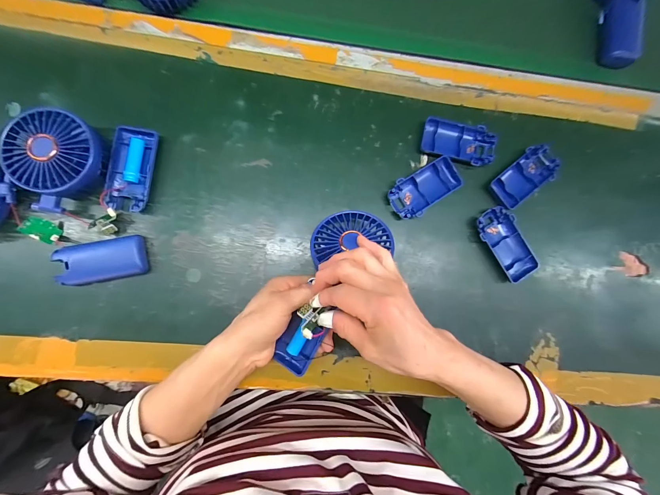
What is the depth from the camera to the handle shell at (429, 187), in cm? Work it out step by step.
Edges: (391, 207), (457, 172)
Actual size across the line of sight ≈ 9.4 cm
Apparent size = sqrt((457 - 391)^2 + (207 - 172)^2) = 75 px
Focal length ≈ 290 px
Depth = focal length * actual size / apparent size = 290 * 9.4 / 75 = 36.3 cm
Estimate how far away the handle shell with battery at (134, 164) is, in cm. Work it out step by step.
Edges: (138, 128), (123, 210)
Actual size across the line of sight ≈ 9.5 cm
Apparent size = sqrt((138 - 123)^2 + (210 - 128)^2) = 83 px
Depth = focal length * actual size / apparent size = 290 * 9.5 / 83 = 33.2 cm
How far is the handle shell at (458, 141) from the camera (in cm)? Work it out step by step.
Edges: (421, 136), (494, 149)
Actual size across the line of sight ≈ 9.5 cm
Apparent size = sqrt((494 - 421)^2 + (149 - 136)^2) = 74 px
Depth = focal length * actual size / apparent size = 290 * 9.5 / 74 = 37.2 cm
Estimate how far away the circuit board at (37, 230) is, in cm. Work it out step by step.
Edges: (19, 224), (62, 235)
Actual size across the line of sight ≈ 4.8 cm
Apparent size = sqrt((62 - 19)^2 + (235 - 224)^2) = 44 px
Depth = focal length * actual size / apparent size = 290 * 4.8 / 44 = 31.6 cm
